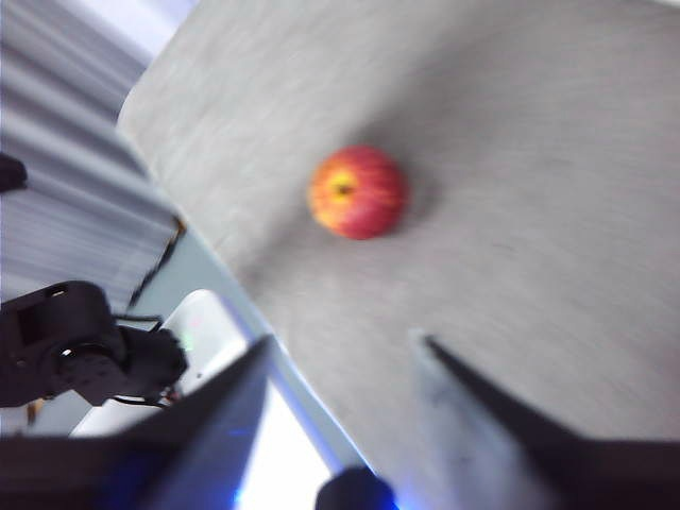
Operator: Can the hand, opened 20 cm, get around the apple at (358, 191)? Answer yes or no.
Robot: Yes
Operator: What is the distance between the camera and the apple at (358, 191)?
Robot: Around 35.4 cm
